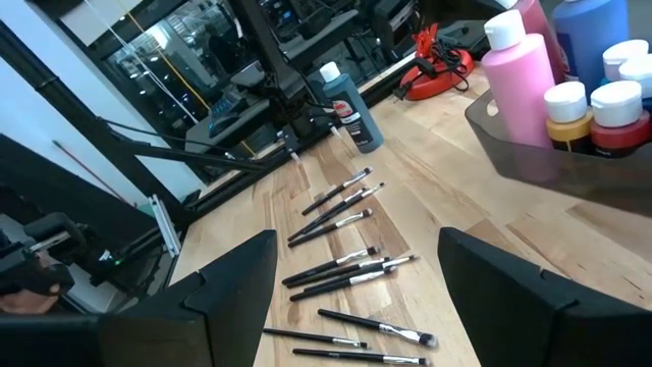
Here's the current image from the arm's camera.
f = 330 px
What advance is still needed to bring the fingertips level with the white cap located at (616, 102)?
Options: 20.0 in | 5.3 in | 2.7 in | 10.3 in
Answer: 5.3 in
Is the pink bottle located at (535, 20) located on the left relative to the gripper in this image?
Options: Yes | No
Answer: No
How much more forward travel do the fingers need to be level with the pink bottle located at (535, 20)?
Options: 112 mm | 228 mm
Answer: 228 mm
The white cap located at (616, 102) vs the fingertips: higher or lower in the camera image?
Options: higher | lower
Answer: higher
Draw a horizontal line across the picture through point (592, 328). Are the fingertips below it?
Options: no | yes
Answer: no
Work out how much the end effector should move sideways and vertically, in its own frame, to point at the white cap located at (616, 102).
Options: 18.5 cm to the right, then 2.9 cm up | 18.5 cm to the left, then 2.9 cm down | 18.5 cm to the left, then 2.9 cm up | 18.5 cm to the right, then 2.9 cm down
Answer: 18.5 cm to the right, then 2.9 cm up
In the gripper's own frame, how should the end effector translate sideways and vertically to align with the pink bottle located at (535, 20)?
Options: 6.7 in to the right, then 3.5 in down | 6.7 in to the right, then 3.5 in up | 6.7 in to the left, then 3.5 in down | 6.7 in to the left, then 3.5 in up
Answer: 6.7 in to the right, then 3.5 in up
